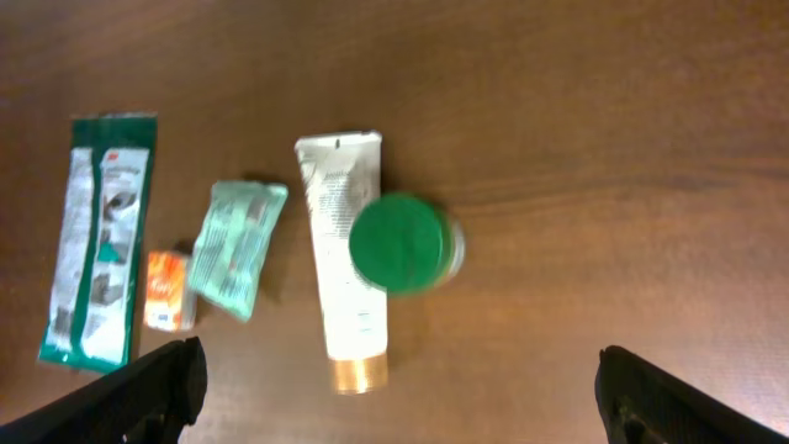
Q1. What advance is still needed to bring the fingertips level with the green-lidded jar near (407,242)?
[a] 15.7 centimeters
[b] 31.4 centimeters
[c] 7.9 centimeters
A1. a

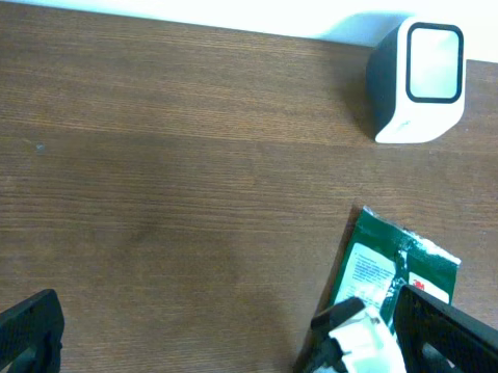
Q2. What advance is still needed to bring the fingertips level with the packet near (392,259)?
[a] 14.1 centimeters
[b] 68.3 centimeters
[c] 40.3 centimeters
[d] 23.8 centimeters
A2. d

